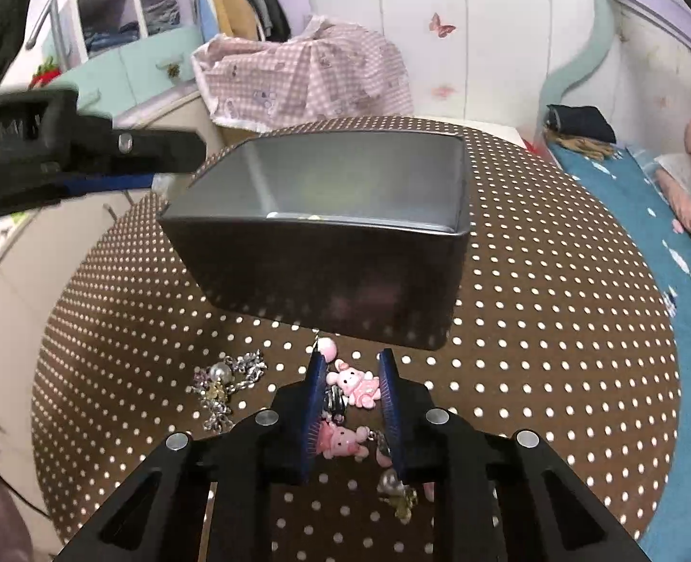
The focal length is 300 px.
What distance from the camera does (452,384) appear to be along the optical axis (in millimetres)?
122

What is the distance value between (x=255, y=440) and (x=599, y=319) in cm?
18.4

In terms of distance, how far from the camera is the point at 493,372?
0.398 ft

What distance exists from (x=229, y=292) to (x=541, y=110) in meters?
1.594

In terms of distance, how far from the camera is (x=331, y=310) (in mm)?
135

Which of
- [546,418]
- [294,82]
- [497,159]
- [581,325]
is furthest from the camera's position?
[294,82]

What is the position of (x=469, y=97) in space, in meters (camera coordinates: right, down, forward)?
(0.614, -0.926, 1.179)

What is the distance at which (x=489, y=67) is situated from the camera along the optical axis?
40.07 inches

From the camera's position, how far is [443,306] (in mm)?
110

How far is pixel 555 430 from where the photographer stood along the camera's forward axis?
95 mm

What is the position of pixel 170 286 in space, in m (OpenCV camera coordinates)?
(-0.131, 0.003, 0.194)

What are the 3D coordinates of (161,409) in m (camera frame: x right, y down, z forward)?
(-0.102, 0.069, 0.128)

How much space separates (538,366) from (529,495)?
97mm

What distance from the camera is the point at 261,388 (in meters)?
0.133

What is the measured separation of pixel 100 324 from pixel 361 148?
23.9cm

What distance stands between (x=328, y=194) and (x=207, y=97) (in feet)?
3.133

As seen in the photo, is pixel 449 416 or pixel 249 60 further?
pixel 249 60

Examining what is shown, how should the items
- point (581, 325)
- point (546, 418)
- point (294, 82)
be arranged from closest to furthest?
point (546, 418) < point (581, 325) < point (294, 82)

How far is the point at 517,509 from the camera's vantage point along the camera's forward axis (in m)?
0.041

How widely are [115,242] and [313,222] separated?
12.11 inches

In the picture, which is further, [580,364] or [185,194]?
[185,194]

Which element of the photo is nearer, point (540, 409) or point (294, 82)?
point (540, 409)

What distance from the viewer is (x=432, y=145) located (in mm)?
151
